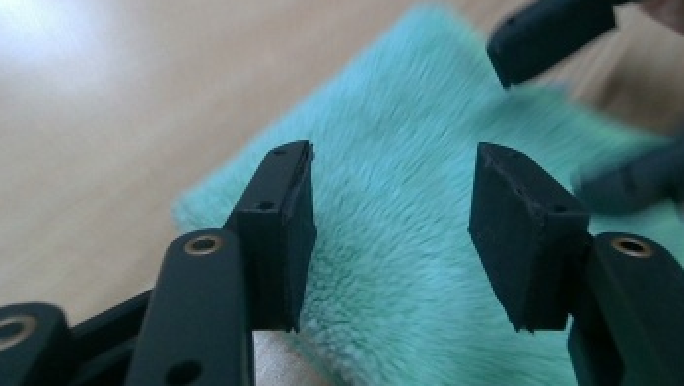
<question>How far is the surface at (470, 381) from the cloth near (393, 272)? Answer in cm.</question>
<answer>Roughly 3.7 cm.</answer>
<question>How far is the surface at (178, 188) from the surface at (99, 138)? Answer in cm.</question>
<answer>Roughly 3.8 cm.</answer>
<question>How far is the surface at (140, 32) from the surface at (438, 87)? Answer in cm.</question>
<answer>Roughly 13.2 cm.</answer>
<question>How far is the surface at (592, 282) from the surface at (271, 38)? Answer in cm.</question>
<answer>Roughly 16.8 cm.</answer>
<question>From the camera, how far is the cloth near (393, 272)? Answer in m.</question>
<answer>Estimated at 0.132 m.</answer>
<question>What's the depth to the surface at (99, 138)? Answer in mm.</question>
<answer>It's roughly 162 mm from the lens.</answer>
